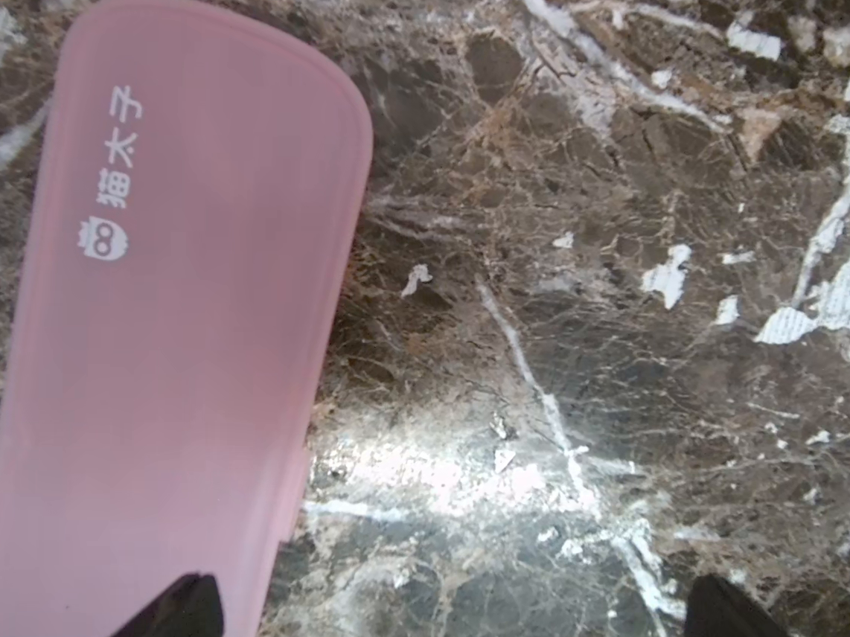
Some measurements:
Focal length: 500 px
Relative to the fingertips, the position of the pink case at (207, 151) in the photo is higher.
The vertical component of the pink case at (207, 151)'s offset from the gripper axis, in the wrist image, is 0.067m up.
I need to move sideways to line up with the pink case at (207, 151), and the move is 0.058m left.
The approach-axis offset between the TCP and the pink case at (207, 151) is 0.062m.
